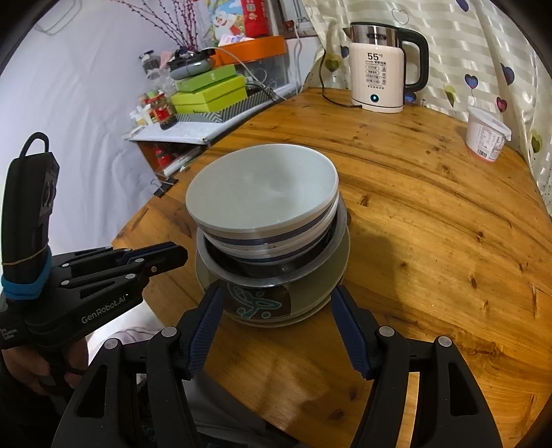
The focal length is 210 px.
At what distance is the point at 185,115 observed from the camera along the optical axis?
58.9cm

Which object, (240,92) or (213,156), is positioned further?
(240,92)

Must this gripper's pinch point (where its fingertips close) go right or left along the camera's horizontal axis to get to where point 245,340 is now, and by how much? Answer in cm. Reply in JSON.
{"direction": "left", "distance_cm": 2.8}

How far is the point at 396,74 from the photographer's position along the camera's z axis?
0.324 meters

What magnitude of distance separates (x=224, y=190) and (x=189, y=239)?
0.415 feet

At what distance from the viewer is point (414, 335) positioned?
0.143 metres

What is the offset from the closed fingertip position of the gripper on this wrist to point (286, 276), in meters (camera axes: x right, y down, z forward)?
(0.006, -0.008, 0.009)

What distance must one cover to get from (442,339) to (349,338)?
0.044 meters

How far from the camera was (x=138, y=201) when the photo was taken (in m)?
1.022

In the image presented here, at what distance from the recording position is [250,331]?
0.180 m

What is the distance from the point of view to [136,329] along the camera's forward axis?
444mm

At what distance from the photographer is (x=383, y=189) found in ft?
0.828

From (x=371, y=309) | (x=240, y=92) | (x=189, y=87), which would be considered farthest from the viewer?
(x=240, y=92)

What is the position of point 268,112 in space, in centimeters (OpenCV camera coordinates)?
(-1.7, -31.8, 49.0)

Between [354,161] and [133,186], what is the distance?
1.136 metres

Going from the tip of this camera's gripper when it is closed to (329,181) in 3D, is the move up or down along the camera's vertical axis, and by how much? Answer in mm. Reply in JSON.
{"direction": "up", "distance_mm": 73}

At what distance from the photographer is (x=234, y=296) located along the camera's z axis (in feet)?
0.564

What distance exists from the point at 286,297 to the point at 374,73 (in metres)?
0.501

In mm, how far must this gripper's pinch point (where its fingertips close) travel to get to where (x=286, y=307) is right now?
34

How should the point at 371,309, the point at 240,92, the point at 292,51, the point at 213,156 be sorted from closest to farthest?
the point at 371,309 → the point at 213,156 → the point at 240,92 → the point at 292,51

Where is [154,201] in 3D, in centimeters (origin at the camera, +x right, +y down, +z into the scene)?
(-22.4, -5.9, 34.4)

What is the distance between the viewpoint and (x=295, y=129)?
399 mm

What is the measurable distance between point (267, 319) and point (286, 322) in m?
0.019

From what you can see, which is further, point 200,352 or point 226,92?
point 226,92

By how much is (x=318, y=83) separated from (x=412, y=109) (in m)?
0.340

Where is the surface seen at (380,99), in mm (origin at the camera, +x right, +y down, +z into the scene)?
(249, -320, 384)

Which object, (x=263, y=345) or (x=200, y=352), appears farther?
(x=263, y=345)
